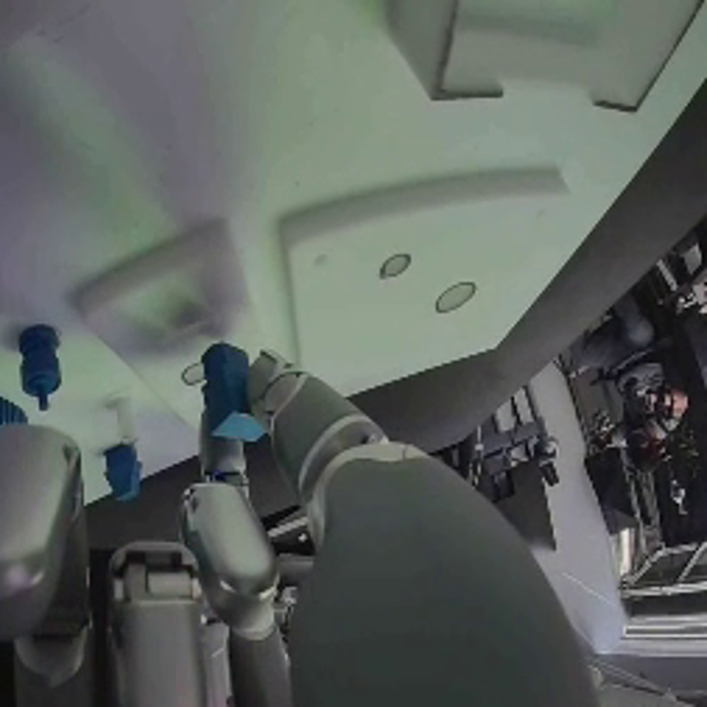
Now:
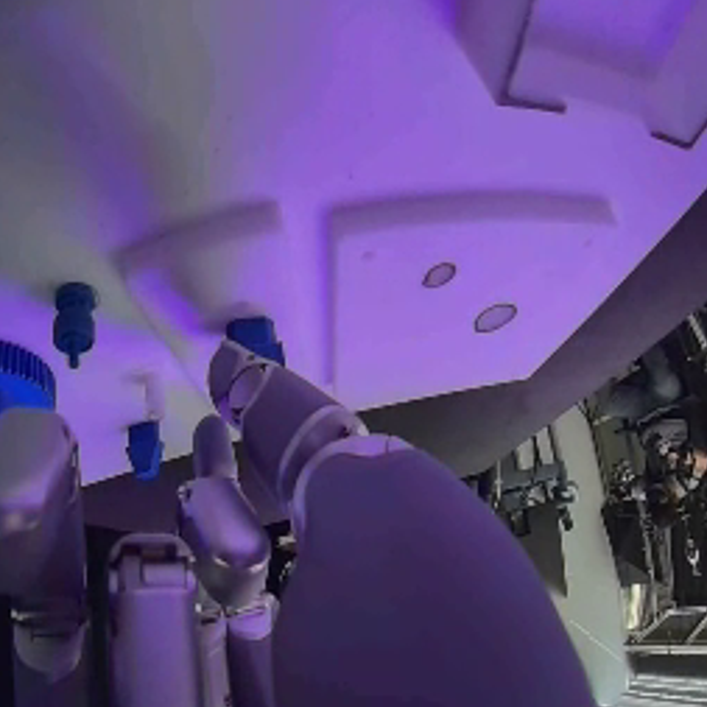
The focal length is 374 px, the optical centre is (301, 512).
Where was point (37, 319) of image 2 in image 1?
[4, 367]
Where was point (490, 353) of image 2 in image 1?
[454, 330]
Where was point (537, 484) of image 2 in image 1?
[519, 444]
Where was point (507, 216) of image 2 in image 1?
[457, 200]
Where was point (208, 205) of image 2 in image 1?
[159, 233]
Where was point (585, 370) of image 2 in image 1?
[553, 331]
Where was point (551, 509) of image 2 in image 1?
[534, 467]
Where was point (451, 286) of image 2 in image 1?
[407, 274]
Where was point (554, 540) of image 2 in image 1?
[539, 498]
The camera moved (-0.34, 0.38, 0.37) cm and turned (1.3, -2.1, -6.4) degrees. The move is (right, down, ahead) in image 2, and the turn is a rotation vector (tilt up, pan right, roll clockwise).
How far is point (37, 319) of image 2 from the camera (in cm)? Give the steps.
Same point in image 1: (4, 367)
Lens distortion: too large to triangulate
Depth by eye ≈ 10.5 cm
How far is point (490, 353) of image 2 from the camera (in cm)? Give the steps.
Same point in image 1: (454, 330)
Lens distortion: too large to triangulate
Depth by eye ≈ 19.3 cm
